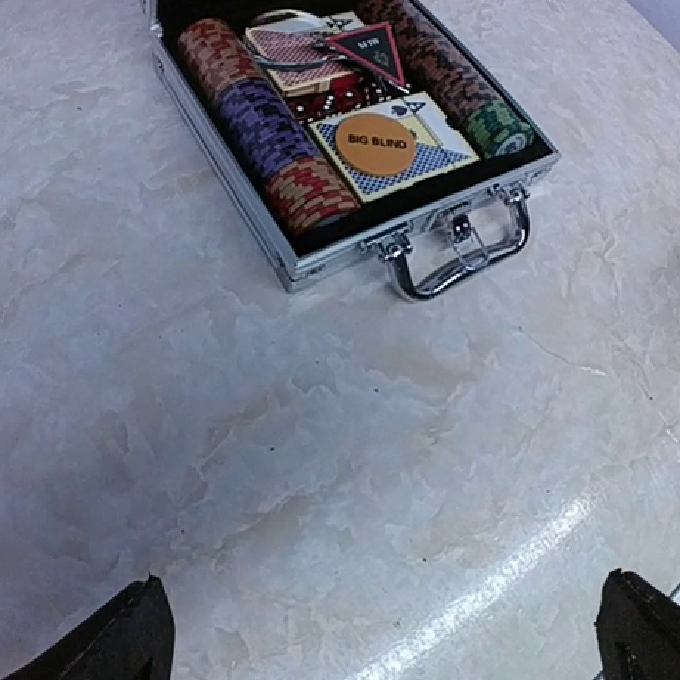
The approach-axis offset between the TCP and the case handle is 23.2 cm.
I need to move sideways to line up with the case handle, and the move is 6.0 cm right.
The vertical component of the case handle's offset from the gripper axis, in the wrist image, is 0.6 cm up.
